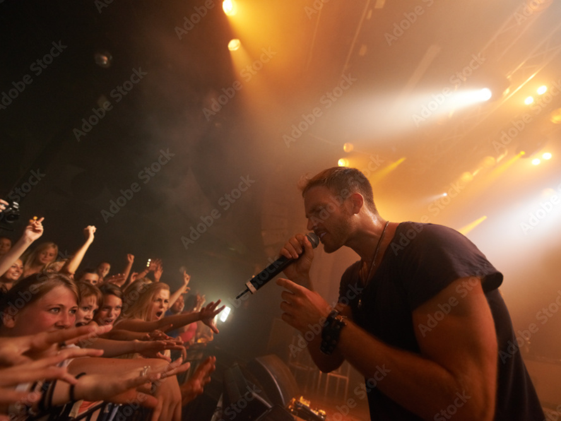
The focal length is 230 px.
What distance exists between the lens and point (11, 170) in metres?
5.07

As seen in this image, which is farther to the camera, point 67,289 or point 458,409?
point 67,289

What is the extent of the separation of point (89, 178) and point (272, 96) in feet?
18.4

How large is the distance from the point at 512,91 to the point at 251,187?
23.9 ft

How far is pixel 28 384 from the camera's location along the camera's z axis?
1.23m

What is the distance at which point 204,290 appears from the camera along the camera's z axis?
29.6ft

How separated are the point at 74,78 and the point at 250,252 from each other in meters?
7.21

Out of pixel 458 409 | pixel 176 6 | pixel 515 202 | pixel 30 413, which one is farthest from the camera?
pixel 515 202

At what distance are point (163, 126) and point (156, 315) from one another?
5.57 meters

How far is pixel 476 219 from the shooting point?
958cm

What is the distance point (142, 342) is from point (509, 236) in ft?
39.8

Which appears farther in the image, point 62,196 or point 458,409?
point 62,196

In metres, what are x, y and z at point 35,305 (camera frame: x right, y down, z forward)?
(-1.77, 0.69, 1.64)

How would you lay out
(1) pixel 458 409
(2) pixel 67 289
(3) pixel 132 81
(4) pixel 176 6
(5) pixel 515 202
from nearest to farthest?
(1) pixel 458 409
(2) pixel 67 289
(4) pixel 176 6
(3) pixel 132 81
(5) pixel 515 202

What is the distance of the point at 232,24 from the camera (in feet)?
16.0

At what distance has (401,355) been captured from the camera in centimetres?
100

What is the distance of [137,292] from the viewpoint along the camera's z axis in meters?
3.80

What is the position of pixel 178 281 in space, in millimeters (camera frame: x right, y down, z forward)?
(-3636, 2544, 8225)

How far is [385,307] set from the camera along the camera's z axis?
129 centimetres

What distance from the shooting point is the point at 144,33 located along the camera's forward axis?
4906 mm

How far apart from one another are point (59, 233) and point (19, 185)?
1.39 meters

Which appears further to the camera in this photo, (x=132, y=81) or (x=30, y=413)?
(x=132, y=81)

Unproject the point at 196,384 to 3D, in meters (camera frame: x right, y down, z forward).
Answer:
(-0.96, 1.97, 2.62)
